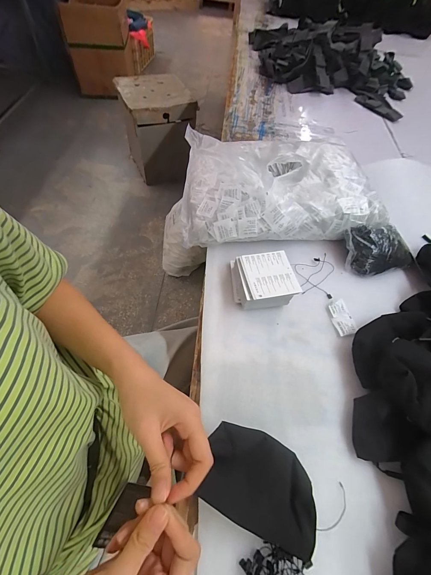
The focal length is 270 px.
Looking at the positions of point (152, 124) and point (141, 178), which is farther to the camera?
point (141, 178)

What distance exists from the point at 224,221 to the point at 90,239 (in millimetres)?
1259

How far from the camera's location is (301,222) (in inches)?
22.19

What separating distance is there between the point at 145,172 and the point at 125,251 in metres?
0.729

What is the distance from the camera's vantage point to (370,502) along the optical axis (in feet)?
1.200

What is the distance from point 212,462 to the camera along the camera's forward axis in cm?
23.5

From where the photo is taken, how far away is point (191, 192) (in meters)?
0.628

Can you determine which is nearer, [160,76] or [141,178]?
[160,76]

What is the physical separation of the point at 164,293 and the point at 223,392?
105.4 centimetres

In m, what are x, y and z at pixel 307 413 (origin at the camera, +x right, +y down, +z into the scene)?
(0.146, 0.199, 0.424)

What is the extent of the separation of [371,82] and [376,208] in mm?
916

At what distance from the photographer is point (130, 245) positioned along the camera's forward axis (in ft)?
5.213

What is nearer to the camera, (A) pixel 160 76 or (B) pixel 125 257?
(B) pixel 125 257

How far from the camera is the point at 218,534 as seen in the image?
1.103ft

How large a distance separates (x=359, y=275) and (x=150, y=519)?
563mm

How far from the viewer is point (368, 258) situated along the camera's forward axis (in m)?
0.567

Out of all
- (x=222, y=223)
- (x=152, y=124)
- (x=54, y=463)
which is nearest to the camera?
(x=54, y=463)

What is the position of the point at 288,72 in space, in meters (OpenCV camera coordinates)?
(0.292, -0.859, 1.069)

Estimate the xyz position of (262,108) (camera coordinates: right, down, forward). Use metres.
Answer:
(0.176, -0.672, 1.005)

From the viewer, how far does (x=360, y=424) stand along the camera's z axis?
1.336 feet

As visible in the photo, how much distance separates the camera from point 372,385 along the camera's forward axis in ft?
1.422

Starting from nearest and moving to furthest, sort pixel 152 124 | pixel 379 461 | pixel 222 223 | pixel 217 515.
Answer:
pixel 217 515
pixel 379 461
pixel 222 223
pixel 152 124

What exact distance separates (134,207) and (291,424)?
5.551 feet
